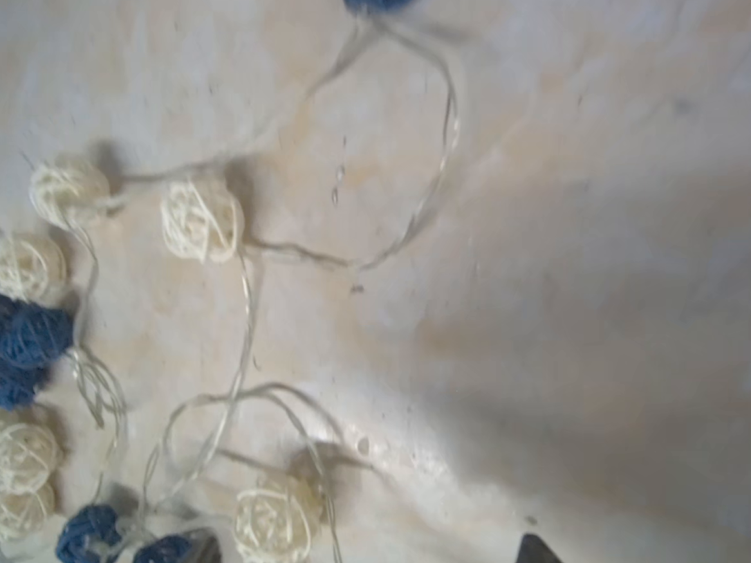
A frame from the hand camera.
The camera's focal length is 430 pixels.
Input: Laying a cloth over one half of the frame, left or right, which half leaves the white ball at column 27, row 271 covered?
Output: left
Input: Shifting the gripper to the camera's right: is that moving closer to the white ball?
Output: no
